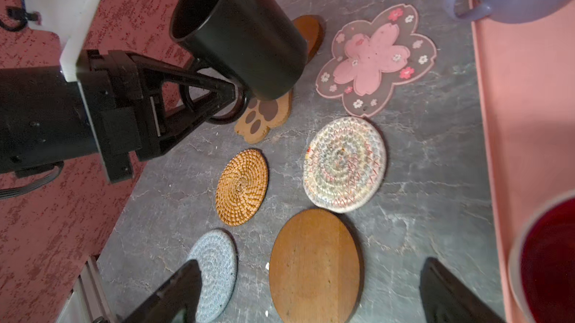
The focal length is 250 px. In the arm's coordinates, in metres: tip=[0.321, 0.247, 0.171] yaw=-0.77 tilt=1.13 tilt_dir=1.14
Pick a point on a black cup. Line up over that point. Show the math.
Black cup: at (241, 33)
Spot straight below the gripper: (413, 284)
Offset right in the picture ≈ -0.045 m
Offset up in the picture ≈ 0.151 m
Picture right, in the arm's axes = (cos(yaw), sin(yaw)) = (cos(-0.77), sin(-0.77)) = (0.718, -0.696)
Picture up, in the arm's axes = (-sin(yaw), cos(yaw)) = (0.696, 0.718)
Move = offset right · picture right + offset up · picture up = -0.045 · (0.718, -0.696) + 0.151 · (0.696, 0.718) = (0.073, 0.140) m
New position = tip + move = (0.321, 0.247) + (0.073, 0.140) = (0.394, 0.387) m
Distance to move = √(0.073² + 0.140²) = 0.158 m
Lined up before moving (within 0.02 m)? 0.158 ≥ 0.02, so no
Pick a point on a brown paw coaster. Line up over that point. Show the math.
Brown paw coaster: at (260, 119)
Spot straight below the gripper: (413, 284)
Offset right in the picture ≈ -0.184 m
Offset up in the picture ≈ 0.221 m
Picture right, in the arm's axes = (cos(yaw), sin(yaw)) = (cos(-0.77), sin(-0.77)) = (0.718, -0.696)
Picture up, in the arm's axes = (-sin(yaw), cos(yaw)) = (0.696, 0.718)
Move = offset right · picture right + offset up · picture up = -0.184 · (0.718, -0.696) + 0.221 · (0.696, 0.718) = (0.022, 0.287) m
New position = tip + move = (0.321, 0.247) + (0.022, 0.287) = (0.343, 0.534) m
Distance to move = √(0.022² + 0.287²) = 0.288 m
Lined up before moving (within 0.02 m)? 0.288 ≥ 0.02, so no
